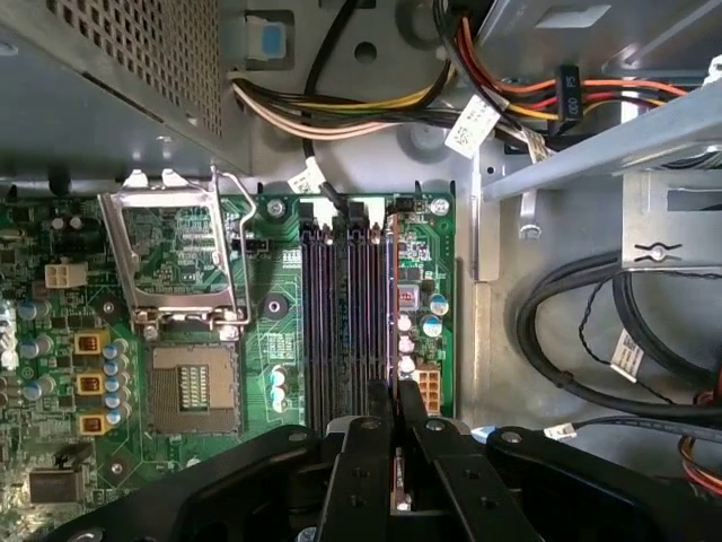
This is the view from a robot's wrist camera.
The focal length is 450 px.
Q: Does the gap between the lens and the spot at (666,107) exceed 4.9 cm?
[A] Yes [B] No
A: A
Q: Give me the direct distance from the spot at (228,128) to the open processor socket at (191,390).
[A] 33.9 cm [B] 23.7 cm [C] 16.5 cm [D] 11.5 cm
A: D
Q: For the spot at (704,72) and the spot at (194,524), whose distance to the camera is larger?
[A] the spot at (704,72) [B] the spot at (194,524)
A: A
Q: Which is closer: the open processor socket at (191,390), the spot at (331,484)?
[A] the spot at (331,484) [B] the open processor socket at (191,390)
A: A
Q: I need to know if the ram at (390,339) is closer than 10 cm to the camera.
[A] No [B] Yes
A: A
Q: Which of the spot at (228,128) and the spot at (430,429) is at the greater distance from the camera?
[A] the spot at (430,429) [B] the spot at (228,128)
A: B
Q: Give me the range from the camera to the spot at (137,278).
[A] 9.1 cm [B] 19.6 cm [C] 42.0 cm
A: B
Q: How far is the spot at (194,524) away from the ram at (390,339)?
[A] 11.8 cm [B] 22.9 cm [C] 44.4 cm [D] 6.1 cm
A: A
